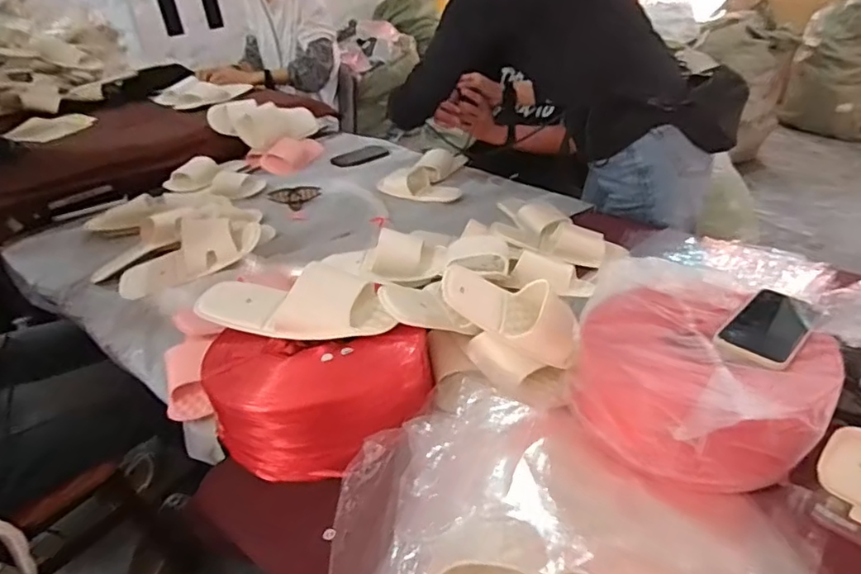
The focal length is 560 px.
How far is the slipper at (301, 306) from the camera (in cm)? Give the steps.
Edges: (193, 306), (382, 306)
Real span across the line of sight ≈ 24.4 cm
Span in pixels = 382 - 193 = 189 px
Depth = focal length · real span / span in pixels = 560 · 24.4 / 189 = 72.3 cm
